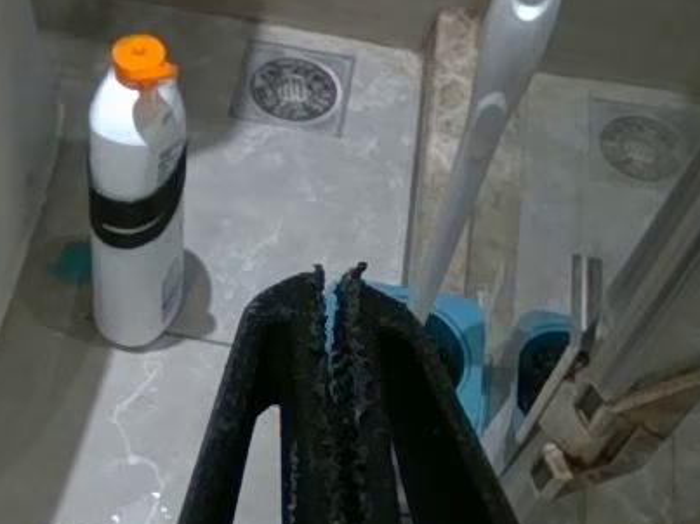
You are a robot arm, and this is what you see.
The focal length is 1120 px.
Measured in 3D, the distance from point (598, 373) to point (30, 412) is 44.5 cm.
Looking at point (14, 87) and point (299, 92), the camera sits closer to point (14, 87).
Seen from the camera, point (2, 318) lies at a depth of 78.3 cm.
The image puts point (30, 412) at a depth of 74.2 cm.
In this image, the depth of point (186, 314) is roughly 80.2 cm.
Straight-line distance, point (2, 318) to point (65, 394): 7.9 cm.
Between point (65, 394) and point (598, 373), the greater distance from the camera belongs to point (65, 394).
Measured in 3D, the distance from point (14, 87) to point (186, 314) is 19.7 cm.
